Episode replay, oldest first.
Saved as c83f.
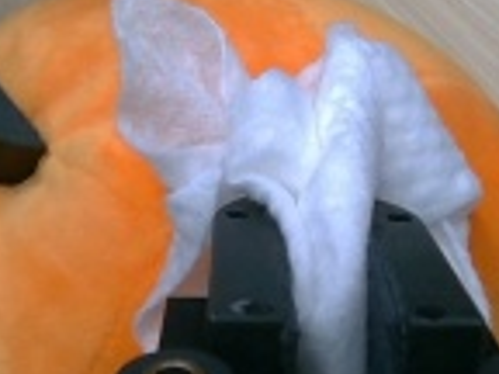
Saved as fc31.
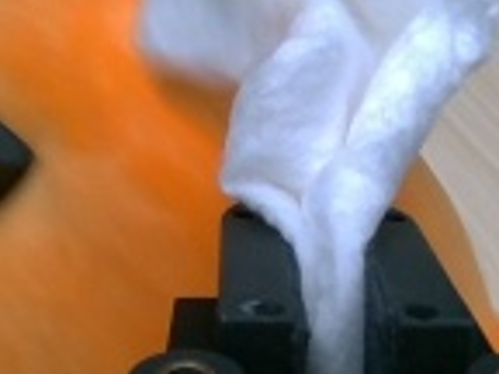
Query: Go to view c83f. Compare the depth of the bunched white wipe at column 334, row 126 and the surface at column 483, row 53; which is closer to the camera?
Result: bunched white wipe at column 334, row 126
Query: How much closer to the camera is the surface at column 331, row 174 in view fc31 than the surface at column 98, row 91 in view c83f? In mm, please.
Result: 31
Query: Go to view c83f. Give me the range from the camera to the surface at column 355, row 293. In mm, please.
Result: 87
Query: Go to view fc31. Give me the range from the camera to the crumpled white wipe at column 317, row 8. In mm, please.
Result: 107
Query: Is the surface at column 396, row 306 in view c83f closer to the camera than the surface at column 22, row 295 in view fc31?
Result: yes
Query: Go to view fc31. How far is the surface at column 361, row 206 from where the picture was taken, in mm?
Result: 91
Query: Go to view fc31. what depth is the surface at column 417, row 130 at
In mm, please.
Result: 97
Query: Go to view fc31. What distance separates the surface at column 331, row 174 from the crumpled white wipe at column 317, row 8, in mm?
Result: 28
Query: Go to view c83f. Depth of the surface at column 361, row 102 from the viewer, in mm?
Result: 102
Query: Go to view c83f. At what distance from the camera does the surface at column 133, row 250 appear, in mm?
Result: 101
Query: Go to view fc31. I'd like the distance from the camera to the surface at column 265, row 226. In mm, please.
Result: 94
